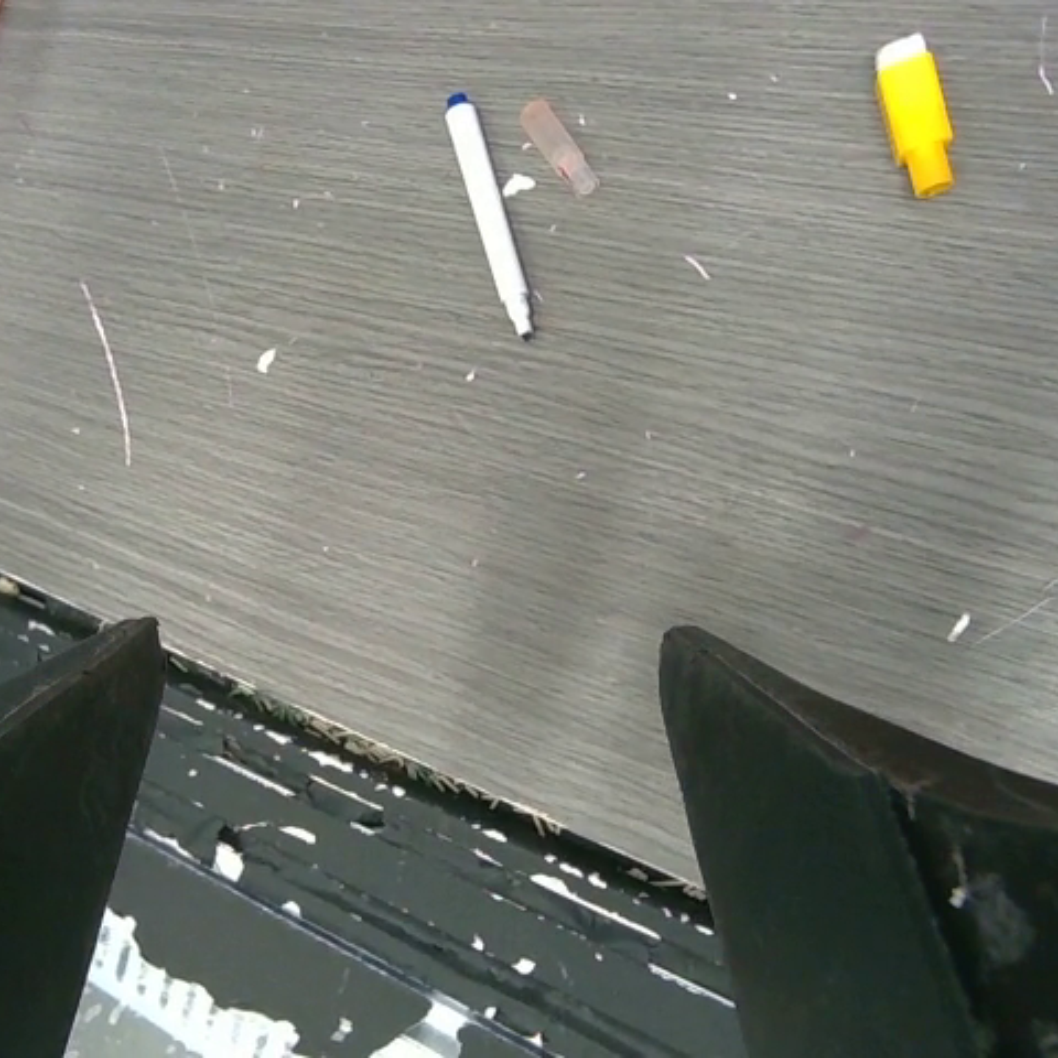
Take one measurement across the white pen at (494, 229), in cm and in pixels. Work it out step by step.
Actual size ~ 8.3 cm
Endpoints: (455, 96), (526, 337)
Apparent size = sqrt((526 - 455)**2 + (337 - 96)**2) = 251 px
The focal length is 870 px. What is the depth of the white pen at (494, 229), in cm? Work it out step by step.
Depth = focal length * actual size / apparent size = 870 * 8.3 / 251 = 28.8 cm
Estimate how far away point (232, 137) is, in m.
0.322
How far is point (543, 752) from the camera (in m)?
0.273
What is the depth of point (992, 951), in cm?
6.4
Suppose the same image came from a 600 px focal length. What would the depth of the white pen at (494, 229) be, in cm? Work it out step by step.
Depth = focal length * actual size / apparent size = 600 * 8.3 / 251 = 19.8 cm
